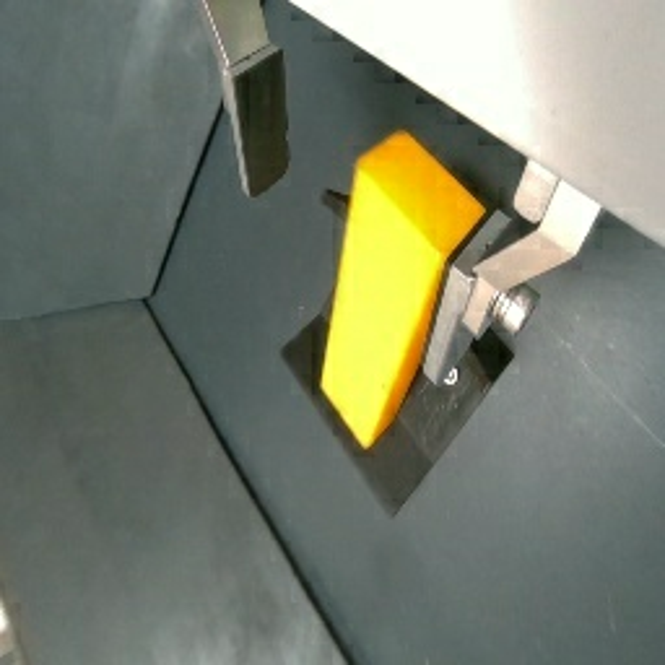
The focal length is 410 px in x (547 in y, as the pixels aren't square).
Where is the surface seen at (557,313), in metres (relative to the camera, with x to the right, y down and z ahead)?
(0.139, -0.009, 0.240)

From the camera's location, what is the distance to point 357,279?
0.665 feet

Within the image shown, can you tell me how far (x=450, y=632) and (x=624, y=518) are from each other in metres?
0.130

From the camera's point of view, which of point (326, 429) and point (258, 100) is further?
point (326, 429)

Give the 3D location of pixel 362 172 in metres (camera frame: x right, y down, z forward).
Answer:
(0.016, -0.050, 0.170)

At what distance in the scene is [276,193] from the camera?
1.132 feet

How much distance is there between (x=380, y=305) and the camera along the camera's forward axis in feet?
0.644

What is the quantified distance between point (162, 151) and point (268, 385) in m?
0.192

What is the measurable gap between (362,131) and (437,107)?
2.21 inches

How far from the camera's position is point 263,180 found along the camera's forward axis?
0.145 meters

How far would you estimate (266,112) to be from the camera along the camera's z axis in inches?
5.18

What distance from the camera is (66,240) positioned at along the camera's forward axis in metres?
0.410

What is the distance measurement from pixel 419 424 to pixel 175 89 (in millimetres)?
297

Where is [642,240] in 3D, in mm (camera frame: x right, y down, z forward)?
(171, -37, 216)

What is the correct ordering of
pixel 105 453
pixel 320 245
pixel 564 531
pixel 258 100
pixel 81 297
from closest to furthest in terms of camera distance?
pixel 258 100, pixel 564 531, pixel 320 245, pixel 105 453, pixel 81 297

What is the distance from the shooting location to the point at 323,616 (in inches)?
13.83

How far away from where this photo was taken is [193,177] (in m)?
0.399

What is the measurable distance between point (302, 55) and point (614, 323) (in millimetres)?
261

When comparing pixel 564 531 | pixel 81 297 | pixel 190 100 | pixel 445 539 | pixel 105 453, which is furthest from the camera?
pixel 81 297

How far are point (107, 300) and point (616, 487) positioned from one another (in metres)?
0.465

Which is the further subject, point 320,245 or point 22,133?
point 22,133

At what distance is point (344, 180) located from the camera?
31.0 centimetres

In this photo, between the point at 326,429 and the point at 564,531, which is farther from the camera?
the point at 326,429
